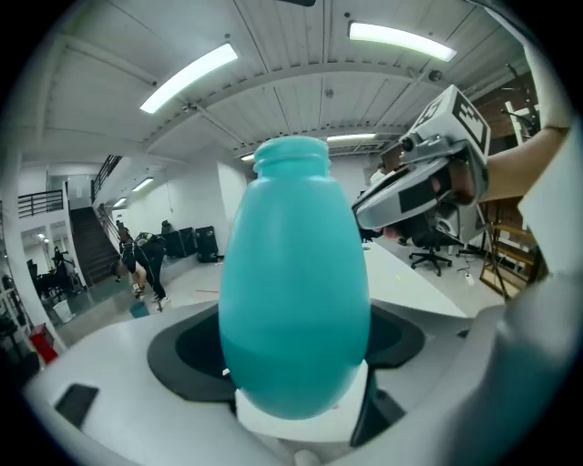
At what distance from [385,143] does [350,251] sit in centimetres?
561.2

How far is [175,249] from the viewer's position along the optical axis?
3033mm

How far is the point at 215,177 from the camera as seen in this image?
9.943 ft

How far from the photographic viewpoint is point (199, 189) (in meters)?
3.117

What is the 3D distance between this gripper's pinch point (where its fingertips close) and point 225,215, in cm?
350.1

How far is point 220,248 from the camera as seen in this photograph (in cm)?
333.1

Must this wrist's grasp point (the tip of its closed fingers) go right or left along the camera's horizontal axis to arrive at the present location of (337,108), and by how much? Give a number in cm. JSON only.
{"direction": "right", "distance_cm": 99.0}

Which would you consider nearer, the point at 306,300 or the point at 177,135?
the point at 306,300

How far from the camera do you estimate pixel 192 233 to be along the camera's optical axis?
330.3cm

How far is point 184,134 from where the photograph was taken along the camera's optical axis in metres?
2.051

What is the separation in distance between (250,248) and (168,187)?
4969mm

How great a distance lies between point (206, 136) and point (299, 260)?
3752 millimetres

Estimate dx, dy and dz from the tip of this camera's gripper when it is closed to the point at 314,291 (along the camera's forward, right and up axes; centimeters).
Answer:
(-5.1, 0.3, 2.7)

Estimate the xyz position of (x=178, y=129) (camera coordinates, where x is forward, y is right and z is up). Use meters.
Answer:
(1.842, -2.172, 2.030)

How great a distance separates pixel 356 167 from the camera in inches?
170.04

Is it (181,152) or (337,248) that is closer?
(337,248)

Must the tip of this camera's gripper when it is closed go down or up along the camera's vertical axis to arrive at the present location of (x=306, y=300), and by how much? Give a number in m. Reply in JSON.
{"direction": "up", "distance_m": 0.023}

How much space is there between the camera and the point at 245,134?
283.2 centimetres

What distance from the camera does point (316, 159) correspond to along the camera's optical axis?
65mm

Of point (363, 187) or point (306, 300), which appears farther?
point (363, 187)

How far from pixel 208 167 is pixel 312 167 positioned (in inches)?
156.10

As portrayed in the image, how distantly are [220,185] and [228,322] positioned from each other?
12.079 feet

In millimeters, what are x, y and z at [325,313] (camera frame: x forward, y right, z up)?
(58, 17, -38)

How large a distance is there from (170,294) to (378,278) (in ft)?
9.464

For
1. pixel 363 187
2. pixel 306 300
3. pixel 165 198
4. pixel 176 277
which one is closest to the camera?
pixel 306 300

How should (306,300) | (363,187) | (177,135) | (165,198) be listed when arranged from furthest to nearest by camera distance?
(363,187)
(165,198)
(177,135)
(306,300)

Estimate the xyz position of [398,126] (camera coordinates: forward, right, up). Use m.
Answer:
(2.671, 3.033, 3.003)
